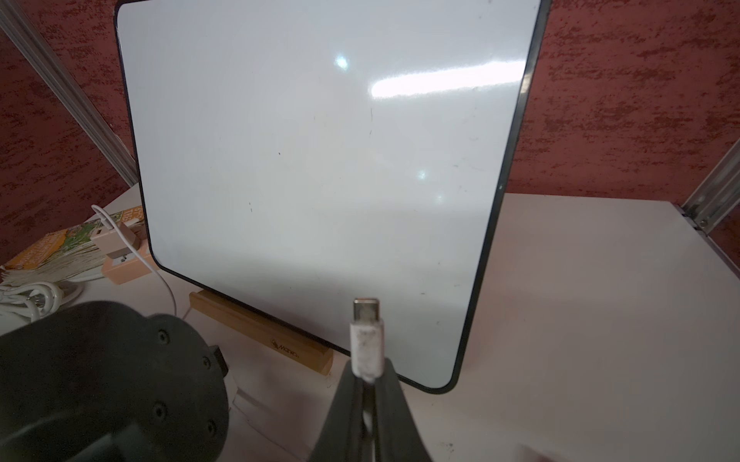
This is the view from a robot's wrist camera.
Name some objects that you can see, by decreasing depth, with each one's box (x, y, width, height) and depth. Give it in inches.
1. white power adapter: [91, 211, 49, 47]; 16.2 in
2. wooden stand: [190, 290, 143, 85]; 9.8 in
3. whiteboard: [116, 0, 431, 393]; 9.0 in

